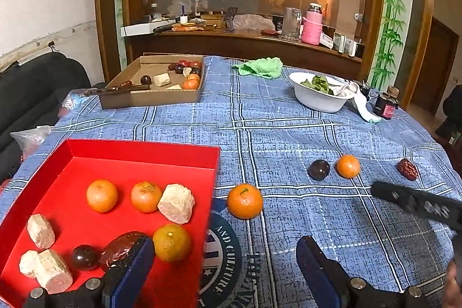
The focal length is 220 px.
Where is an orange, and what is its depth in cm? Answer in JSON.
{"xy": [244, 202], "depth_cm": 20.2}
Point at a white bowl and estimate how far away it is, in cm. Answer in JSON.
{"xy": [314, 99], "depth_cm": 39.6}
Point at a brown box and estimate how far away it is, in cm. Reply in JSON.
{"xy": [152, 66], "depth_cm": 57.9}
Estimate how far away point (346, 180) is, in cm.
26.9
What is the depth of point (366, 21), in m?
0.60
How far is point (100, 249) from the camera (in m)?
0.18
